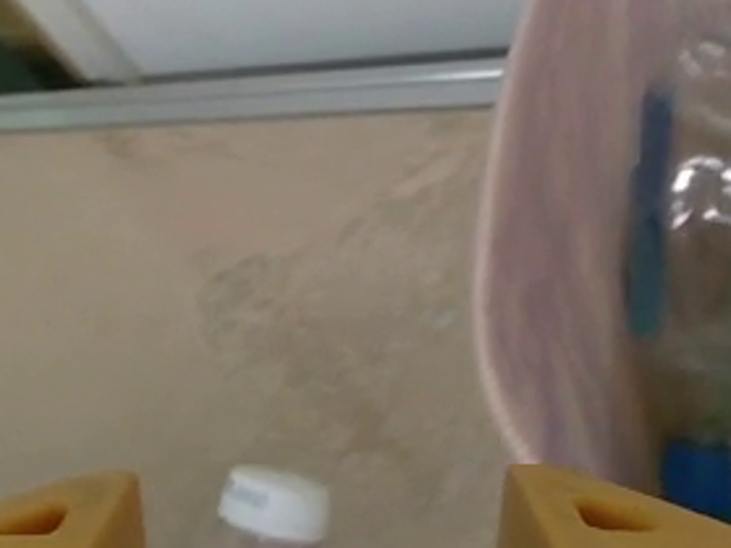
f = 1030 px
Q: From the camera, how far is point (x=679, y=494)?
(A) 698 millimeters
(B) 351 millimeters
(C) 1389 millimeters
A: (B) 351 millimeters
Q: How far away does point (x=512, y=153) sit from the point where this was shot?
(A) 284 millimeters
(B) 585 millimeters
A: (A) 284 millimeters
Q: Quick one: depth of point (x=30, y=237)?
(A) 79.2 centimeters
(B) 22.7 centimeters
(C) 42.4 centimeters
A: (A) 79.2 centimeters
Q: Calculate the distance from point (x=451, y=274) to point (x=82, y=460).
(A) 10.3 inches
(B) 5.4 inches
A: (A) 10.3 inches
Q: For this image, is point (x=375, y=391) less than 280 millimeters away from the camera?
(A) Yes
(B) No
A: (B) No
